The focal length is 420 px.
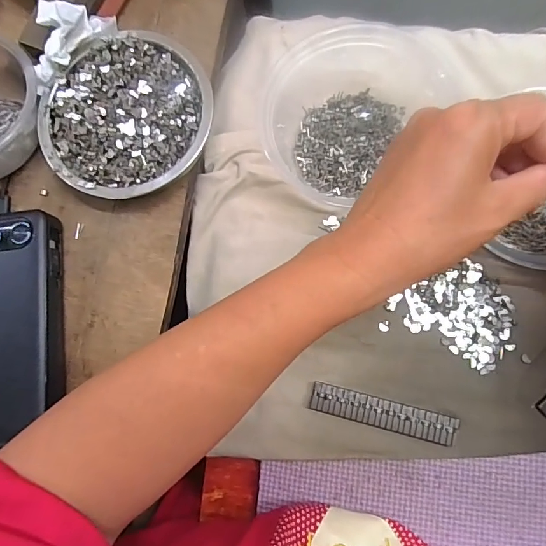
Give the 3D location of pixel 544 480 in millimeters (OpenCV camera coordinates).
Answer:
(181, 138, 278)

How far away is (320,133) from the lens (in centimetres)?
33.2

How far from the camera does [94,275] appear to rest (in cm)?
30.2

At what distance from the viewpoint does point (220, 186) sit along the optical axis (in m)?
0.325

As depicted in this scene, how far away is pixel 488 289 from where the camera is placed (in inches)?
11.71

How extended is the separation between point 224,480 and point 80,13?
34.3cm

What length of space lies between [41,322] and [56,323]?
0.011 metres

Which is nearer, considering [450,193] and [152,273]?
[450,193]

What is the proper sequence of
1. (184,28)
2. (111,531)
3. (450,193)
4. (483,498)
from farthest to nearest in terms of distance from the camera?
(184,28) → (483,498) → (111,531) → (450,193)

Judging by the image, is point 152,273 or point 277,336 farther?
point 152,273

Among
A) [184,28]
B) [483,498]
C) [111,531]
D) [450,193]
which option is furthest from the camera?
[184,28]

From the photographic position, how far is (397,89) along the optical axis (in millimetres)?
343

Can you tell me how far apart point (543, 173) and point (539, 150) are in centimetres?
1.1

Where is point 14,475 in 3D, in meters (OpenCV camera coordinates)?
(-0.114, 0.089, 0.184)

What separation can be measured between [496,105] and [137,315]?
24.7 cm

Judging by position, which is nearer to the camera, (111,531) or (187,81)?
(111,531)

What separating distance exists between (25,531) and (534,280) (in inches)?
12.87

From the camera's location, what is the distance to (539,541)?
27.3 centimetres

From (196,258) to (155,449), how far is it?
0.174m

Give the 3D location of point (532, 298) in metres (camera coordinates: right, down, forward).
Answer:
(0.183, 0.018, 0.293)

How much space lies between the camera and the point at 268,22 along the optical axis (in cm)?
36.7

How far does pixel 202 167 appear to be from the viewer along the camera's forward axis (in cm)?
33.7

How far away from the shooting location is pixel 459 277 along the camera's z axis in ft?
0.976
